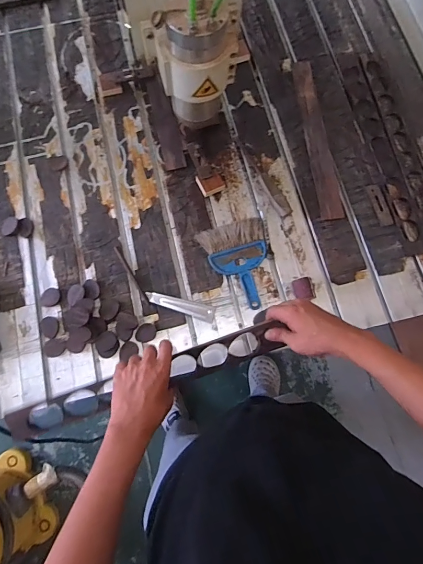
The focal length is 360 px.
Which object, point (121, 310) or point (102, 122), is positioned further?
point (102, 122)

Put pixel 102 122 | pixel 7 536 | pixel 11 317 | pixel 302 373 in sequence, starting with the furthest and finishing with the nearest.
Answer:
pixel 302 373
pixel 7 536
pixel 102 122
pixel 11 317

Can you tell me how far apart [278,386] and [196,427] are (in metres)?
0.348

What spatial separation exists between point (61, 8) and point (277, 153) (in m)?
0.707

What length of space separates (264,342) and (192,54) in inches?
18.87

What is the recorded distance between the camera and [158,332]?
73.5 centimetres

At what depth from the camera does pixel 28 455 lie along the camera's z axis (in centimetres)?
136.2

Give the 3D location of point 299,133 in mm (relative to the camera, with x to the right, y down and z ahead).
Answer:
(207, -353, 818)

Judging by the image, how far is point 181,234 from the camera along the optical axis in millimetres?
777

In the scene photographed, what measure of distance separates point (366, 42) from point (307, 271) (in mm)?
633

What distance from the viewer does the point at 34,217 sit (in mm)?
763

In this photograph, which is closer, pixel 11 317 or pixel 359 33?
pixel 11 317

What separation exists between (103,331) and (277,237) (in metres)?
0.416

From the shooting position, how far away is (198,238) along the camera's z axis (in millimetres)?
756

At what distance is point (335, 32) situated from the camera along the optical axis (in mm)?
883

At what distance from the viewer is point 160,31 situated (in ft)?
1.825

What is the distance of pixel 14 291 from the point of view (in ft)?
2.410

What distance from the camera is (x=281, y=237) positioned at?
779mm

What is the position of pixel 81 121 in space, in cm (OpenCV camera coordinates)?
(-31.3, -38.8, 81.0)

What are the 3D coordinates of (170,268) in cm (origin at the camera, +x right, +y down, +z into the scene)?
(-8.8, -3.1, 75.6)

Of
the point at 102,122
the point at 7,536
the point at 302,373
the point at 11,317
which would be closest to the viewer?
the point at 11,317

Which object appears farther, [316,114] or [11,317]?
[316,114]

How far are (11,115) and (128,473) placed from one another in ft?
2.699
